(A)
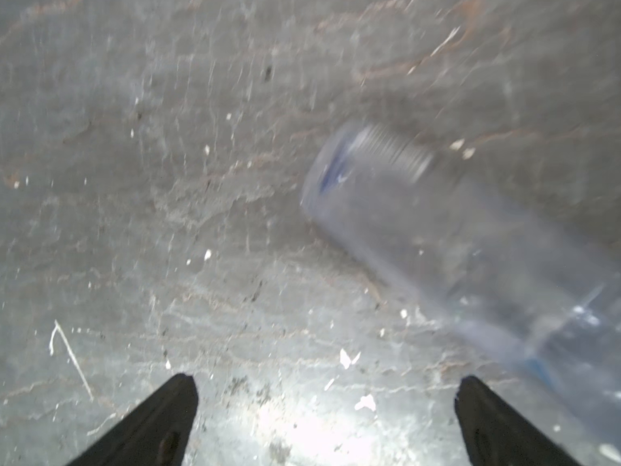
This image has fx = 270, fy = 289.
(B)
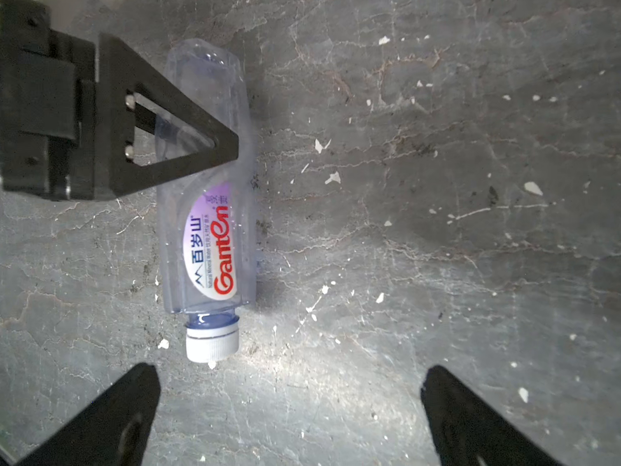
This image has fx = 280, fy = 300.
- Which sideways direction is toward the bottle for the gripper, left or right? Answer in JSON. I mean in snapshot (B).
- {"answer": "left"}
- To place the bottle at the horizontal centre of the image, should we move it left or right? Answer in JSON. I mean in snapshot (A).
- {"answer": "left"}
